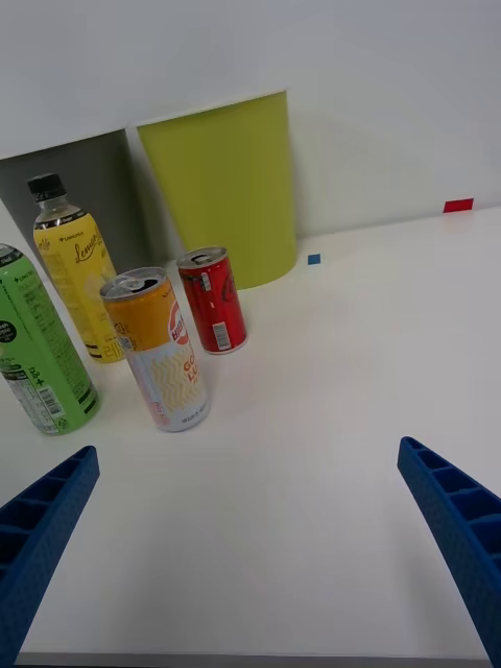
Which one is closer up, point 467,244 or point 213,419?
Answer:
Point 213,419.
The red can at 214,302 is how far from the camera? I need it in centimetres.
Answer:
41.0 cm.
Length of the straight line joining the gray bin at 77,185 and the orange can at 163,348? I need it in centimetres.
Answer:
32.3 cm.
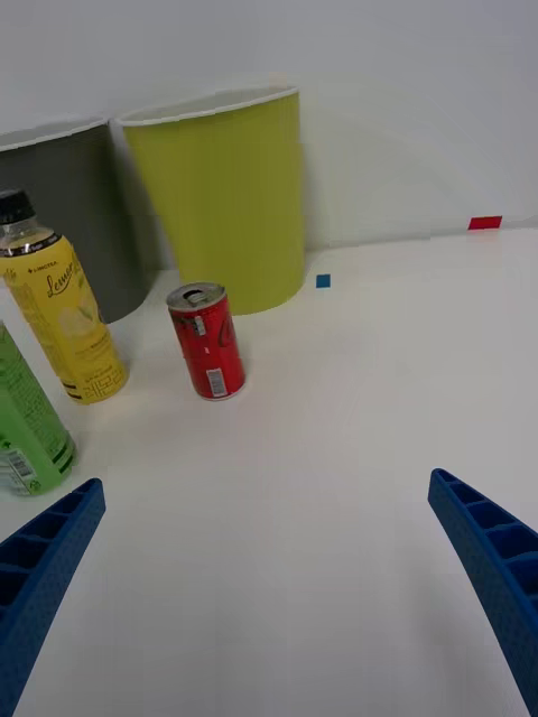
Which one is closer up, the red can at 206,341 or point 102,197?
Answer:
The red can at 206,341.
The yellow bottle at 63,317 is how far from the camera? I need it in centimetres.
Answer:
39.4 cm.
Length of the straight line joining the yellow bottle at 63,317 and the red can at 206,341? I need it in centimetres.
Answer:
13.3 cm.
